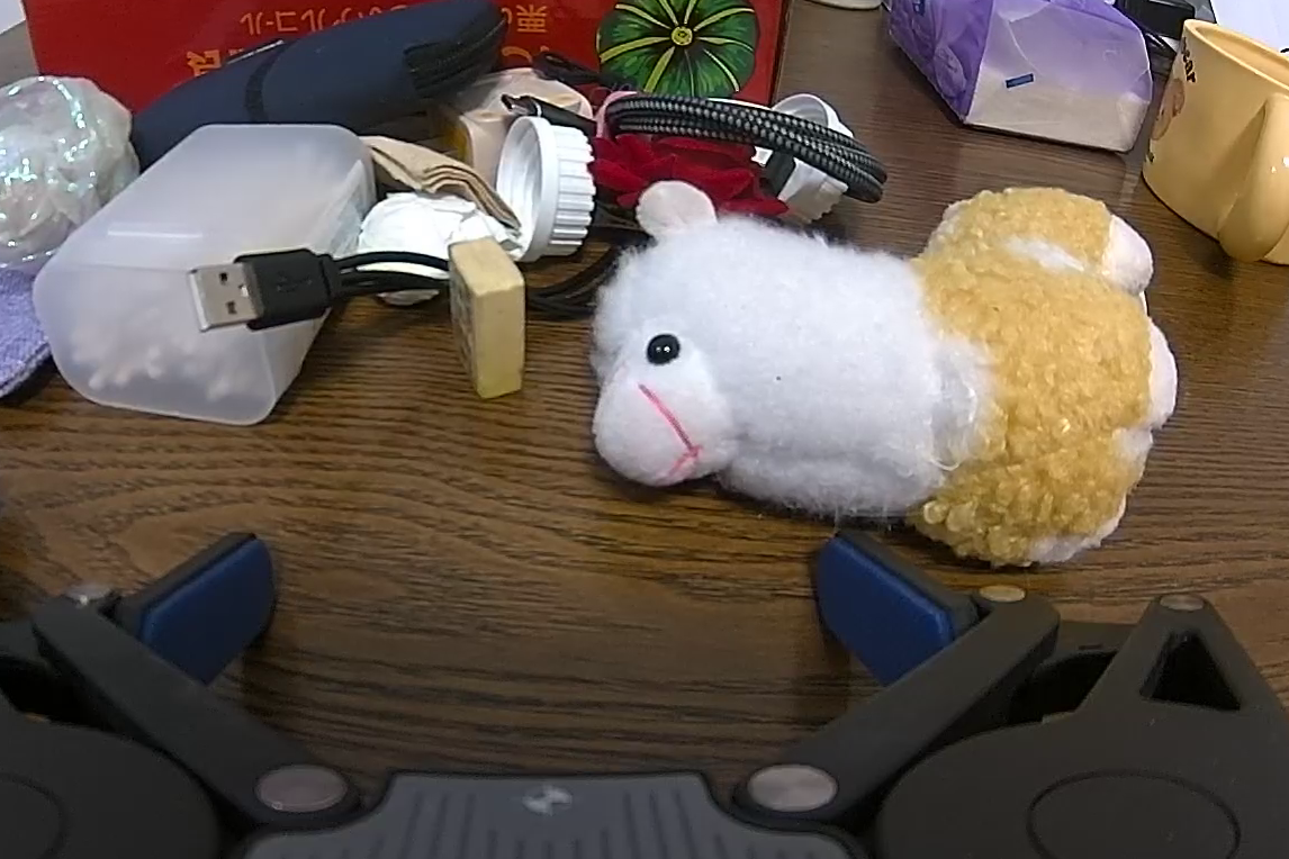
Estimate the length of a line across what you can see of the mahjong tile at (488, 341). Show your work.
Actual size ≈ 3.7 cm
Edge pixels: (485, 238), (491, 399)
Size in pixels = √((491 − 485)² + (399 − 238)²) = 161 px
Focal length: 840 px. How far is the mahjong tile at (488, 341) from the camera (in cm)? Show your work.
Distance from the camera = focal length × actual size / size in pixels = 840 × 3.7 / 161 = 19.3 cm
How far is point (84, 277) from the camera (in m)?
0.171
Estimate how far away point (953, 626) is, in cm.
9.0
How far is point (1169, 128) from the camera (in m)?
0.278
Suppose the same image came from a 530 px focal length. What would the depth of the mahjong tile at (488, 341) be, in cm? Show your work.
Distance from the camera = focal length × actual size / size in pixels = 530 × 3.7 / 161 = 12.2 cm
